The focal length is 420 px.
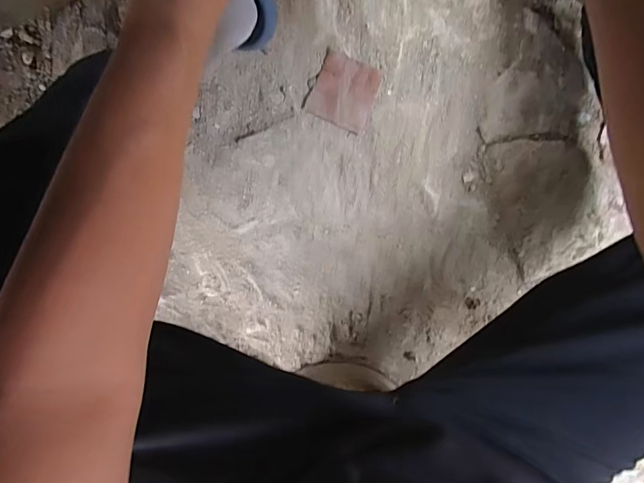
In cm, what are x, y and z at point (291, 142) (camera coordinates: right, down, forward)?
(-3.8, -12.3, 51.7)

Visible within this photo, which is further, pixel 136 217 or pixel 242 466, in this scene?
pixel 242 466

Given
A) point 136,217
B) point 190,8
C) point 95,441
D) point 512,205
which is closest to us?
point 95,441

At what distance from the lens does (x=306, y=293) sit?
56.1 cm

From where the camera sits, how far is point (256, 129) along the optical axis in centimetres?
51.5

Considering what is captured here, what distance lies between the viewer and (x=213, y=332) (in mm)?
560

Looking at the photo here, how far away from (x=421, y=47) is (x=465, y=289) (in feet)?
1.066

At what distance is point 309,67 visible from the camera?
0.504 metres

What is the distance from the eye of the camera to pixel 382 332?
0.585 m

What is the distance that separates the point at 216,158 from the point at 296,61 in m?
0.151

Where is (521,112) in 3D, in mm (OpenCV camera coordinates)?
(251, -162, 525)

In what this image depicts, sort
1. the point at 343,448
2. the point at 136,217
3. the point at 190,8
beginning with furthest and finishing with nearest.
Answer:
the point at 343,448 → the point at 190,8 → the point at 136,217

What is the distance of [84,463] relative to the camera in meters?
0.165

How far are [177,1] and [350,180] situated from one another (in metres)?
0.339

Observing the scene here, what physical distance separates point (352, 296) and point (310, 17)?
35.1 cm

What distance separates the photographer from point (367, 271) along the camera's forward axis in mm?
572

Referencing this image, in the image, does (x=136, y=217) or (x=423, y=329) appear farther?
(x=423, y=329)

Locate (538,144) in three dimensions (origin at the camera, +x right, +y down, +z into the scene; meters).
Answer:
(0.275, -0.124, 0.531)

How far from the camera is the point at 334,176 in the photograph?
21.22 inches

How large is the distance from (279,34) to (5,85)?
31.8 cm

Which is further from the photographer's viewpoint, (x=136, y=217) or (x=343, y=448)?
(x=343, y=448)

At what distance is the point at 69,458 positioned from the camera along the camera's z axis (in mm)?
161

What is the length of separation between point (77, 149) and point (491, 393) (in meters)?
0.374
